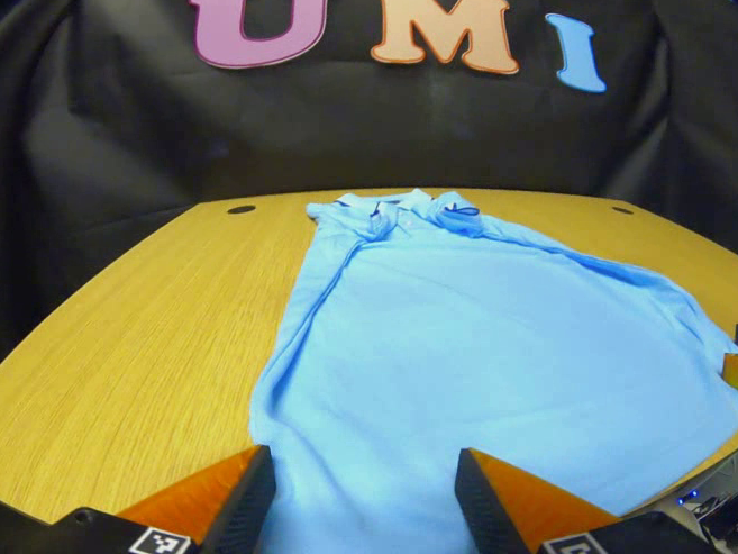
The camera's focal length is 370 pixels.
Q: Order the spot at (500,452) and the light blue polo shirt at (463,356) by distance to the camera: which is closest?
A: The spot at (500,452).
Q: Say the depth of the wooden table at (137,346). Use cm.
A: 23.7 centimeters.
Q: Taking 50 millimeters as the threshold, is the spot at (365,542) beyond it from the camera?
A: Yes.
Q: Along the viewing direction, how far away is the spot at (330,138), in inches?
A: 27.0 inches.
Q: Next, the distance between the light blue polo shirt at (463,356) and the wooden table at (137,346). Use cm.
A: 24.6 centimeters.
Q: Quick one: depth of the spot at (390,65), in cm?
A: 61.9 centimeters.
